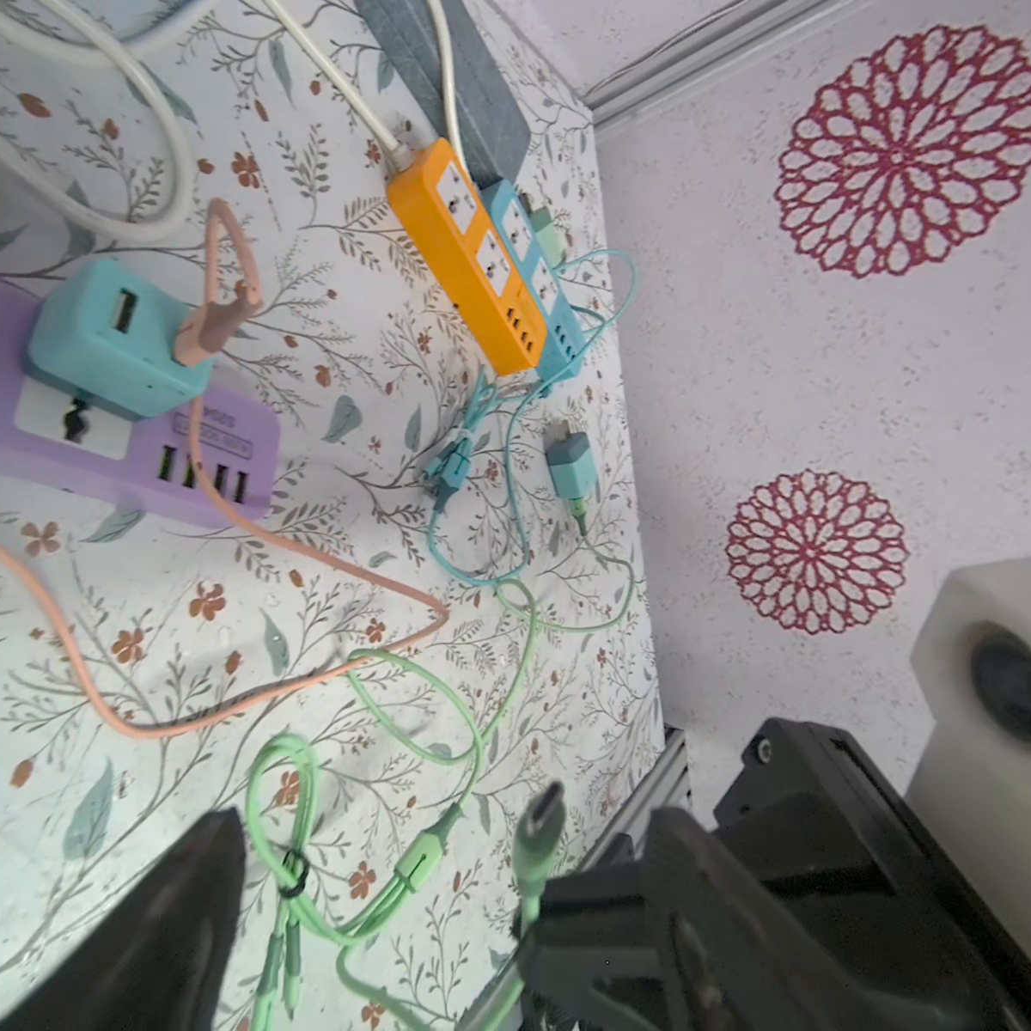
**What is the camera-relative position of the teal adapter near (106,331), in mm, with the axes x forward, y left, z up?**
[164, 100, 48]

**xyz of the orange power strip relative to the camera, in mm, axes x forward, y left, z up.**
[356, 9, 170]

